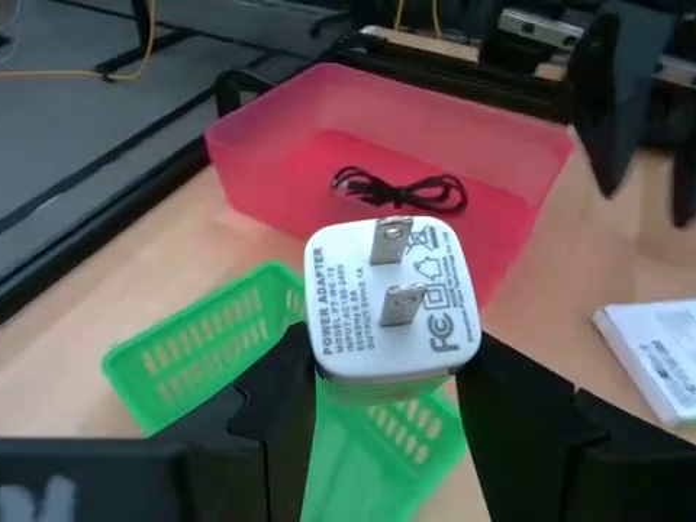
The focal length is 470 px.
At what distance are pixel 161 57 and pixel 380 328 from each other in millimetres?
2946

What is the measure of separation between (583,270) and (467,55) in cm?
40.7

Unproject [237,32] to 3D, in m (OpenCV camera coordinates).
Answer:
(-0.685, -1.404, 2.858)

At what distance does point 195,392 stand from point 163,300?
0.082 metres

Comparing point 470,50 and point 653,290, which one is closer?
point 653,290

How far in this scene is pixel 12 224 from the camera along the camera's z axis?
60.89 inches

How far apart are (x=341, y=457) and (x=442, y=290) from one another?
0.196 meters

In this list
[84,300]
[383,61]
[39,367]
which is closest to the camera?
[39,367]

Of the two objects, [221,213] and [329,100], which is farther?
[329,100]

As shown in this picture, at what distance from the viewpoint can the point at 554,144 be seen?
400 millimetres

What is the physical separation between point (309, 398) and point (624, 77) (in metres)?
0.198

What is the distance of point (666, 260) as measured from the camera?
1.295ft

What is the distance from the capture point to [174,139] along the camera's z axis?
1.973m

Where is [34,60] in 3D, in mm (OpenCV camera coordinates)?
(-1709, -1093, 2472)

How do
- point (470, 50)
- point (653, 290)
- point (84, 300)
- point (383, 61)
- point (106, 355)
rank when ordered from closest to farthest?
point (106, 355), point (84, 300), point (653, 290), point (383, 61), point (470, 50)

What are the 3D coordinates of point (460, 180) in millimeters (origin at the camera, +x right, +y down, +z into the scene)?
(106, -77, 452)

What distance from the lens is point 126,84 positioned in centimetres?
231.5

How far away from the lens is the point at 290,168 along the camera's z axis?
0.450 m

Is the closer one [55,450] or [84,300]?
[55,450]

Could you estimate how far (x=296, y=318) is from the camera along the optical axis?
0.931 feet

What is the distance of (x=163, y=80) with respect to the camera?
2.376 m

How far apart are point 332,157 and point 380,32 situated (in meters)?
0.336

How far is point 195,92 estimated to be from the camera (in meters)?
2.306
